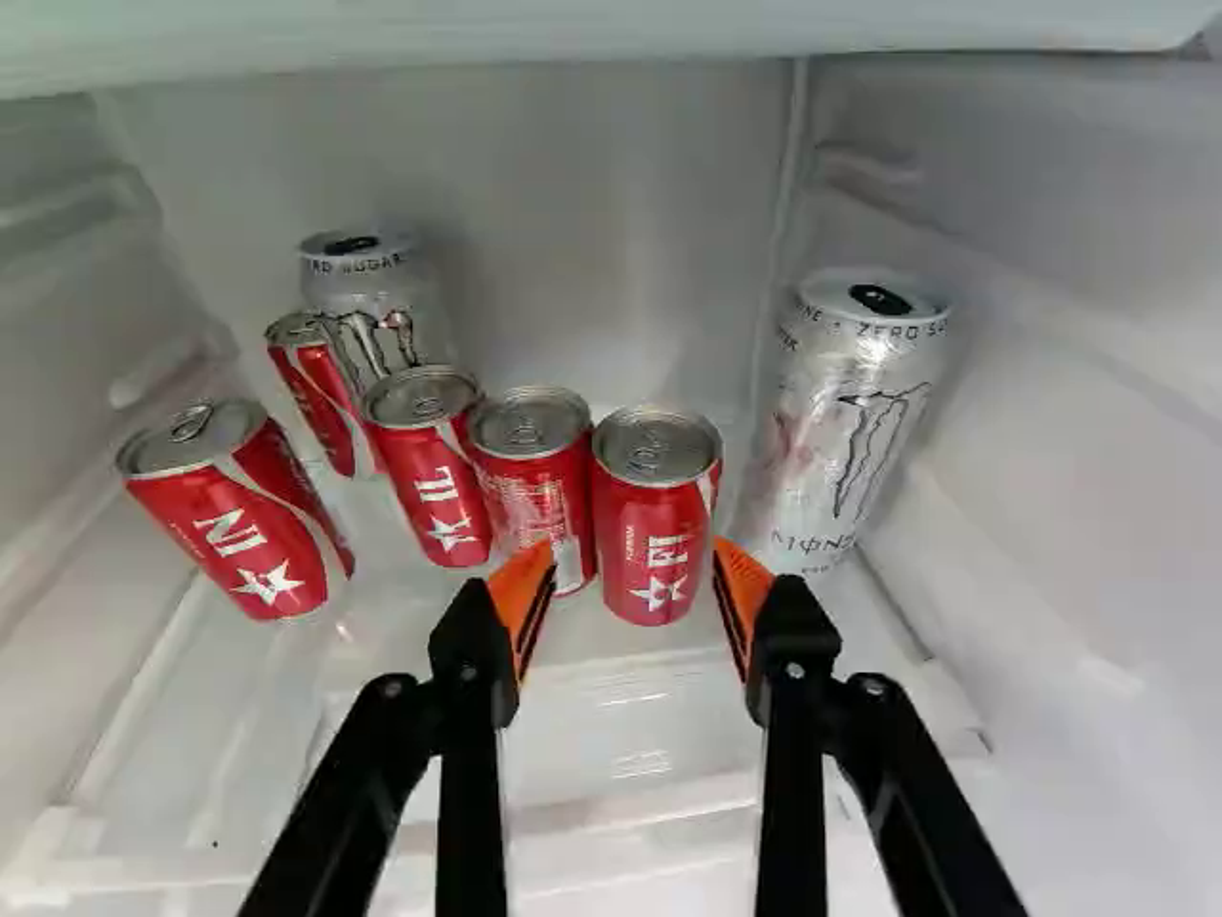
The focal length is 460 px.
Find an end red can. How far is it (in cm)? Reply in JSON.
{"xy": [413, 409], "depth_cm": 20.9}
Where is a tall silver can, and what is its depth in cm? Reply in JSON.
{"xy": [854, 354], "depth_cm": 16.4}
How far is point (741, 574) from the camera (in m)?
0.164
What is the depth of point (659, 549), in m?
0.199
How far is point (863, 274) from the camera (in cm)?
19.0
